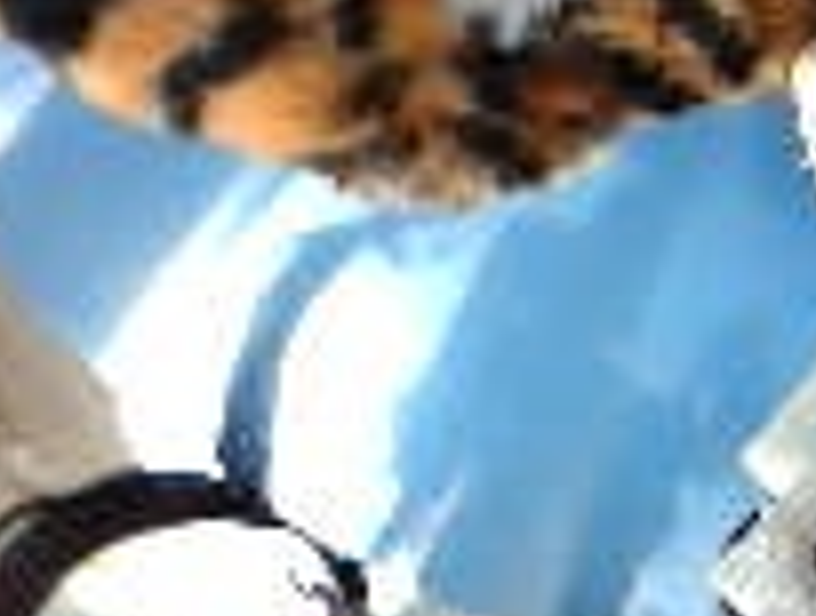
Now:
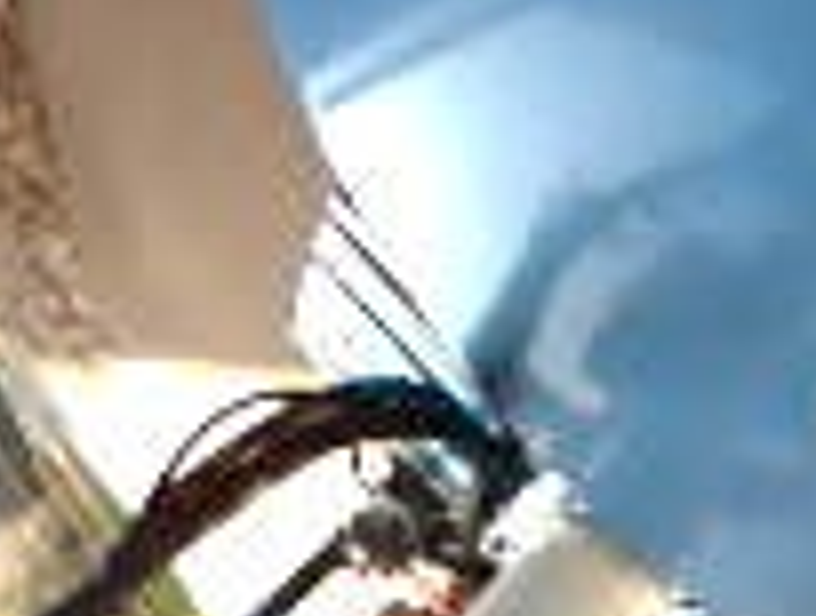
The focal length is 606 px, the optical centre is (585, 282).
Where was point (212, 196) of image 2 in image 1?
hidden
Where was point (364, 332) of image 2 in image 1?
[176, 453]
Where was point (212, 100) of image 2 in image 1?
hidden
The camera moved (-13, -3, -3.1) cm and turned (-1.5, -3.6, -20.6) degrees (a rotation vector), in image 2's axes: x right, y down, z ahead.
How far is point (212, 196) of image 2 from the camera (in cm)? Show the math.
In image 1: hidden, so can't triangulate
Depth by eye ~ 190.8 cm
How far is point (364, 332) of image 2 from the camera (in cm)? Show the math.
In image 1: (176, 453)
Lens distortion: too large to triangulate
Depth by eye ~ 42.3 cm
